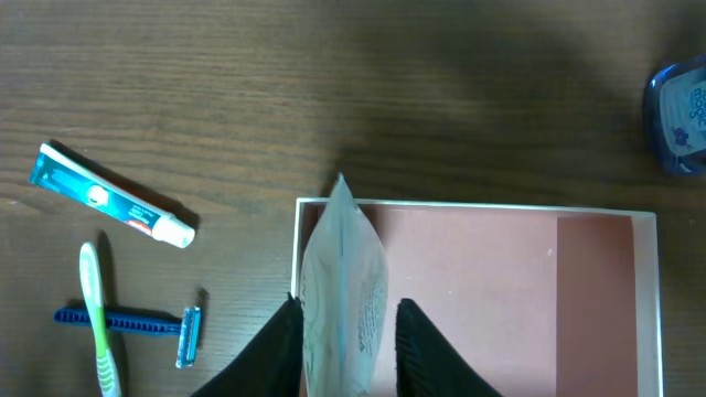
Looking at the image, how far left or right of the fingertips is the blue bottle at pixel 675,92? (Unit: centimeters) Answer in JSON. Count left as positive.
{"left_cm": -23.3}
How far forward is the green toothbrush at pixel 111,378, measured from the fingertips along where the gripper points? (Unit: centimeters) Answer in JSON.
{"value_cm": 10.9}
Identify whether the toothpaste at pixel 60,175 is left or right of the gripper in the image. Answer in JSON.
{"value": "left"}
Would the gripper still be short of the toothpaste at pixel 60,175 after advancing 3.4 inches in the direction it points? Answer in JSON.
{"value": true}
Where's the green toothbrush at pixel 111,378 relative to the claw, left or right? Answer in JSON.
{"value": "left"}
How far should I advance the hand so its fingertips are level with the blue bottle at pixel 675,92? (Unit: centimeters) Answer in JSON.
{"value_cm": 19.3}
